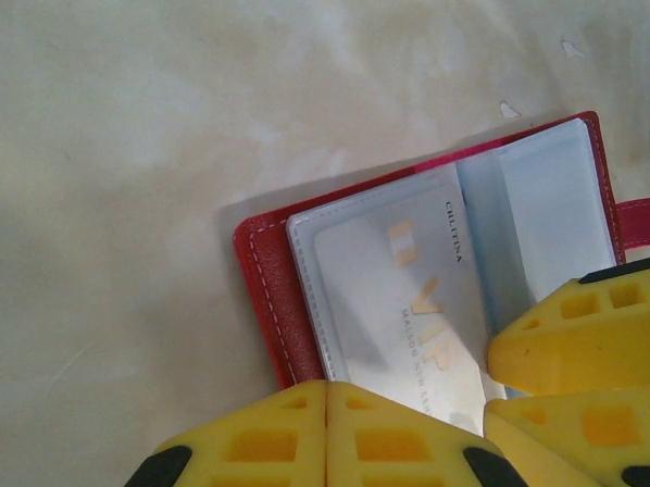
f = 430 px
How much more distant from the viewpoint is the spot at [642, 354] than the spot at [84, 189]? Roughly is fine.
Answer:
By about 3 centimetres.
When you look at this photo, can you tell me which of the two, the spot at [19, 261] or the spot at [425, 271], is positioned farther away from the camera that took it?
Answer:
The spot at [425, 271], by depth.
How far away from the viewer does the spot at [203, 433] sit? Roughly is fine.
Answer:
Estimated at 7 centimetres.
Now find how far the spot at [367, 432] is from the spot at [19, 261]. Roughly is fine.
Answer:
Straight line: 7 centimetres.
Please tell me the depth of the spot at [367, 432] as seen from the camera. Roughly is fine.
Answer:
7 centimetres or so.
